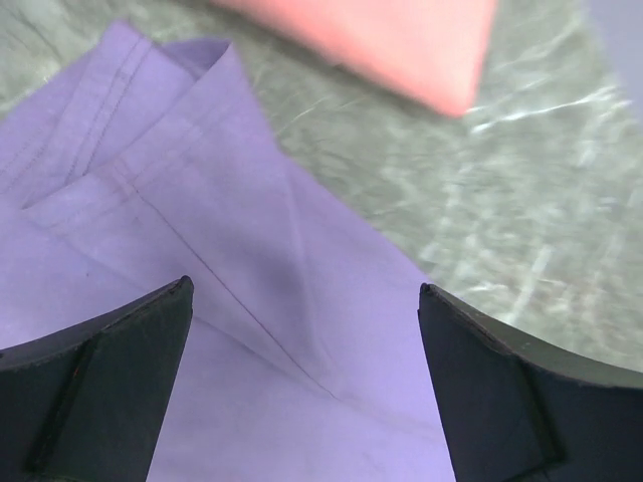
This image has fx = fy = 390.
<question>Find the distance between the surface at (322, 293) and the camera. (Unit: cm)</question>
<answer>I'd estimate 26.8cm.</answer>
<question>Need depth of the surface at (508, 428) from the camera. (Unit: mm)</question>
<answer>Roughly 78mm.</answer>
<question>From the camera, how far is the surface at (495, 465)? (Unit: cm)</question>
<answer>The camera is 8.4cm from the surface at (495, 465).</answer>
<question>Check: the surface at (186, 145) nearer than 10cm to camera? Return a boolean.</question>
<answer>false</answer>
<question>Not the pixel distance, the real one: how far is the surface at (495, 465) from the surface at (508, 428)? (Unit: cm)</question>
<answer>1.2cm</answer>
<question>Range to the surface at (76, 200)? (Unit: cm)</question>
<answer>19.9cm from the camera.</answer>
